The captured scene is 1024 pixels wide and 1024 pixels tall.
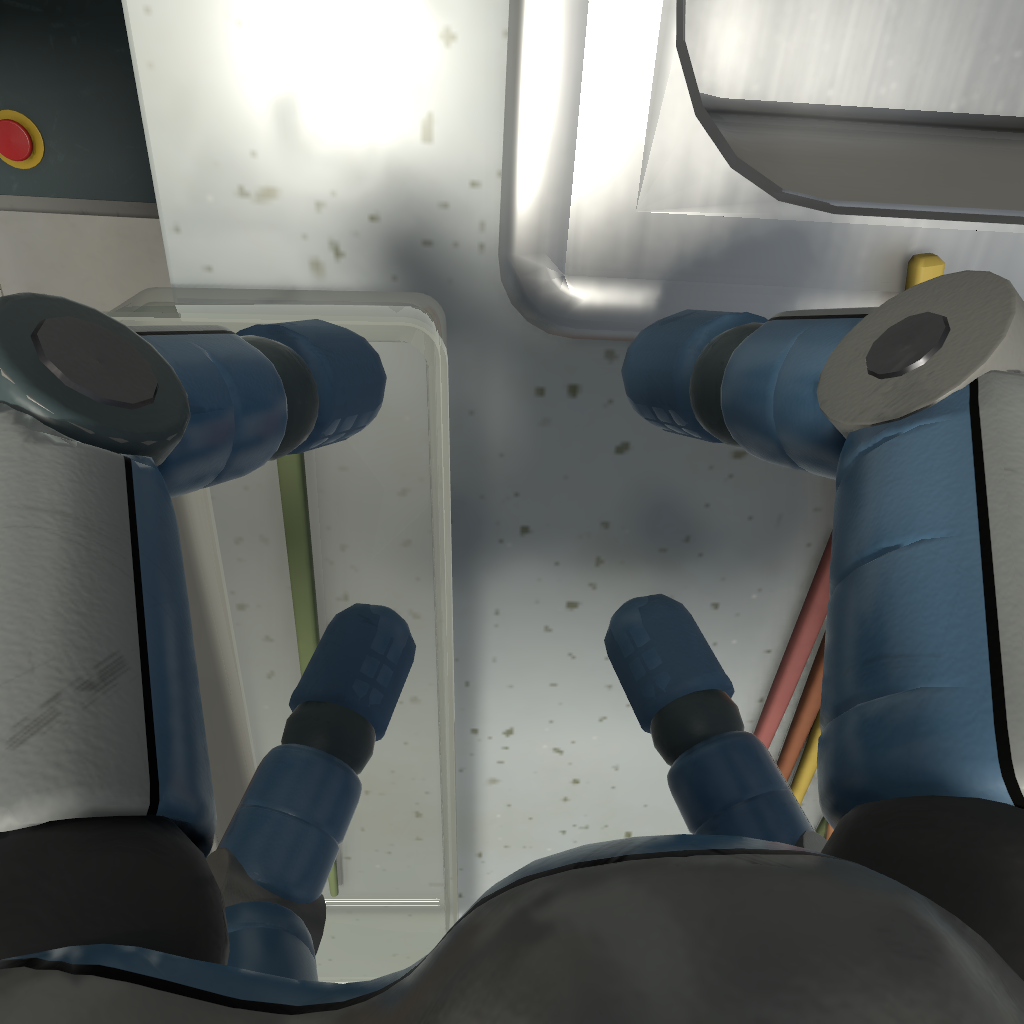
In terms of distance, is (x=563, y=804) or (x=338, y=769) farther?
(x=563, y=804)

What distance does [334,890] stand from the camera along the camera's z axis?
1.086 ft

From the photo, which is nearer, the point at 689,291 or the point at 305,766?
the point at 305,766

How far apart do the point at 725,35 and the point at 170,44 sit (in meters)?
0.262

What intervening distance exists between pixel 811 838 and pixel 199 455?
121mm

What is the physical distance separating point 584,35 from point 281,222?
0.087m

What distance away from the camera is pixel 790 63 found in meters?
0.345

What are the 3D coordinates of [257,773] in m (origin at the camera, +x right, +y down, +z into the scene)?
(-0.050, 0.051, 0.147)

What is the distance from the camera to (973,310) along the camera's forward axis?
74 millimetres

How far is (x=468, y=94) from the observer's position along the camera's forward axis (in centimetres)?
18.3

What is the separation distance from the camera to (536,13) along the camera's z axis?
0.171 metres

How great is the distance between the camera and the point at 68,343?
0.248 feet

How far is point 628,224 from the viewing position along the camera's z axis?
0.196 meters

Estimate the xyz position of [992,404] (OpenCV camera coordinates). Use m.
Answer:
(0.042, -0.009, 0.066)

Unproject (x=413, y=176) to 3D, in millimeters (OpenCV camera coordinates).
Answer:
(-25, -85, 192)

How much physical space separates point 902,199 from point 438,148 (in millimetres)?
125

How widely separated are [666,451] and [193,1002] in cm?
20.7

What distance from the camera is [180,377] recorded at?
0.289ft

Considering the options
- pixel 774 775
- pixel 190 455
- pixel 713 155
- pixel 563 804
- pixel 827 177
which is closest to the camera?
pixel 190 455

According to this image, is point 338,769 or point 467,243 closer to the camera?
point 338,769

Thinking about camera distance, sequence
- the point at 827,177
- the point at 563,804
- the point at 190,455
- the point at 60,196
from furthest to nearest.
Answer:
the point at 60,196, the point at 563,804, the point at 827,177, the point at 190,455

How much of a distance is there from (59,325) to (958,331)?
0.090 metres

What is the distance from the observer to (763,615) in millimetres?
267
